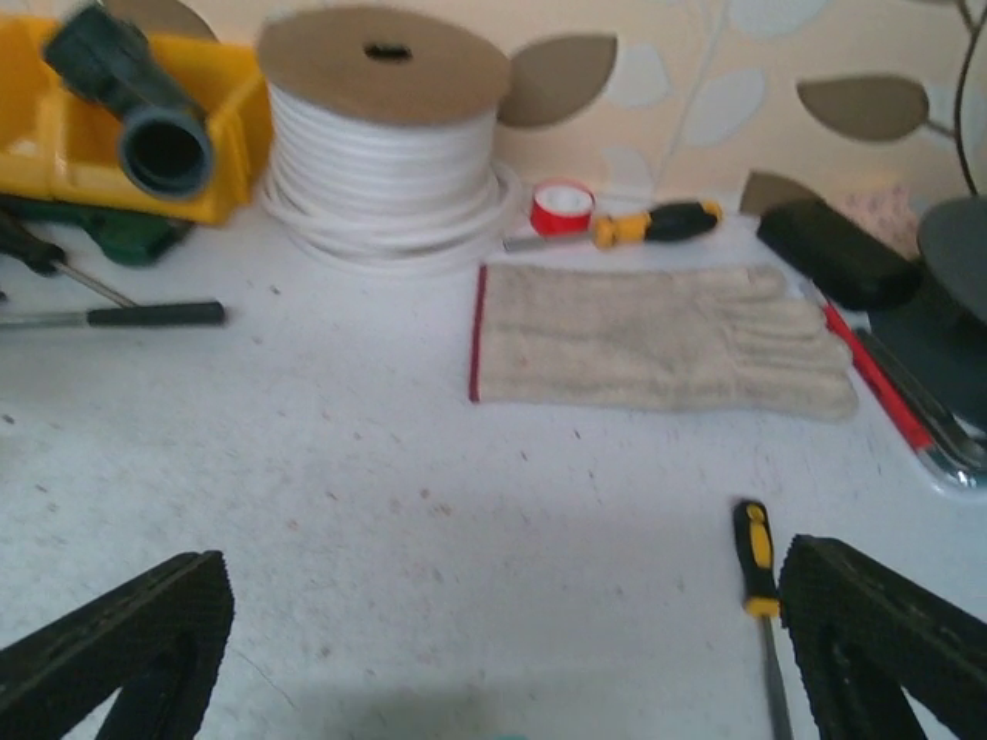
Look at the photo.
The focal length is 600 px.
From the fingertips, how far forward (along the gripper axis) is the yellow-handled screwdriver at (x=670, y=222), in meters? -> The yellow-handled screwdriver at (x=670, y=222) is 0.400 meters ahead.
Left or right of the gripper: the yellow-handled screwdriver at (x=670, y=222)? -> For the yellow-handled screwdriver at (x=670, y=222), it's right.
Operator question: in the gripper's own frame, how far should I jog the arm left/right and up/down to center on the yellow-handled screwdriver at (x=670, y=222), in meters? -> You'd move 0.133 meters right and 0.037 meters down.
